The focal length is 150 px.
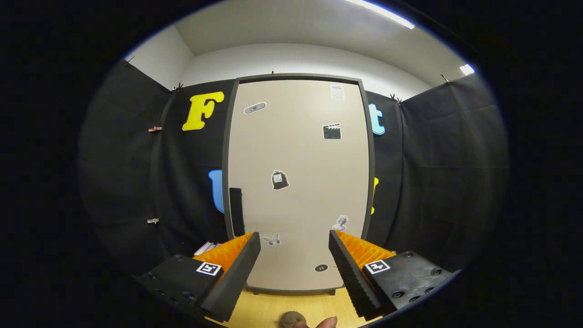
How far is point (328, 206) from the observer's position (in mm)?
343

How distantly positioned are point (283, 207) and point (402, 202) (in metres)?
0.891

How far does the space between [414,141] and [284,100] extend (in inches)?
35.84

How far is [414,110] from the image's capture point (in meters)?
0.706

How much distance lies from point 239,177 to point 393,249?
45.86 inches

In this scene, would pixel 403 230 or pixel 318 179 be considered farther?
pixel 403 230

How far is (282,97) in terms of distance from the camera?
0.340m

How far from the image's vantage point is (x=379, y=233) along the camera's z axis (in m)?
0.838

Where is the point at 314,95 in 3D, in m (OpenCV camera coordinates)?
(0.052, -0.220, 0.341)

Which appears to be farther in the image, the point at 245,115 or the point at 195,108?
the point at 195,108

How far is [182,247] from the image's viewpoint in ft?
2.389

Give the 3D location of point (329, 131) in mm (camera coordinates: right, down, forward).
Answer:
(82, -105, 341)

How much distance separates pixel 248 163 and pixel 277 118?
0.472 feet

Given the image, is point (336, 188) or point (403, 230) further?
point (403, 230)

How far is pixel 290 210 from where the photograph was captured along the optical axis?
34.2cm

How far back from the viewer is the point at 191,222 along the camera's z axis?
0.784 meters

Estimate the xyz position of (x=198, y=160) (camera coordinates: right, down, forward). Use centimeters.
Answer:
(-61.7, -6.9, 81.2)

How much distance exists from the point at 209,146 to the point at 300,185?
0.764 m

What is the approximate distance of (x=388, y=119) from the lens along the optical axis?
0.807 metres

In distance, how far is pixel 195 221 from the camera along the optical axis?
79.0cm

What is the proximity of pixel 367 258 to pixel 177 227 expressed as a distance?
1171 millimetres
